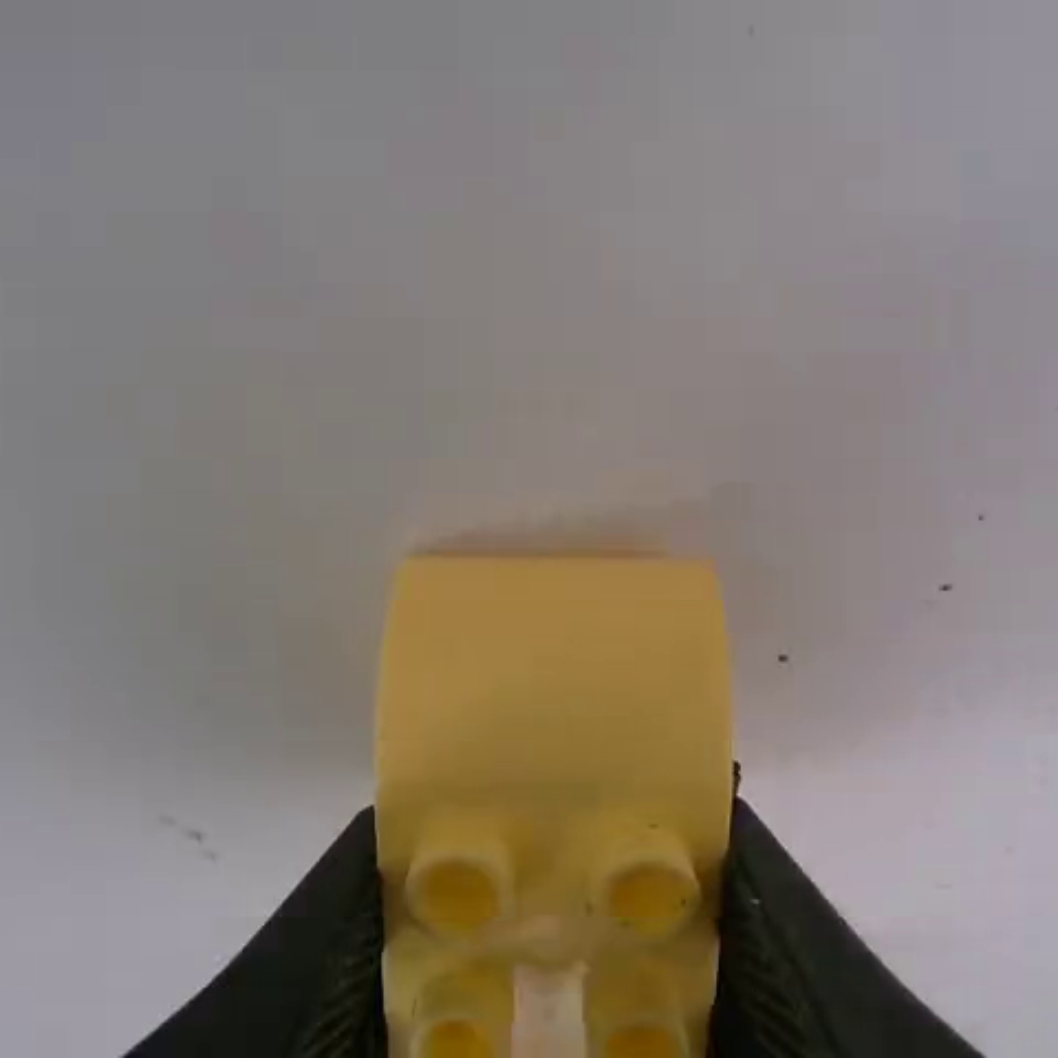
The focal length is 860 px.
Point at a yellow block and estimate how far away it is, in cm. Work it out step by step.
Pixel: (556, 693)
Endpoints: (554, 560), (554, 970)
Apparent size = 970 - 560 = 410 px
True size ≈ 3.9 cm
Distance = focal length × true size / apparent size = 860 × 3.9 / 410 = 8.2 cm
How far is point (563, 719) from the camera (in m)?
0.079
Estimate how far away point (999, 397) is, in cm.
9.1
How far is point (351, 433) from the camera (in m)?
0.081
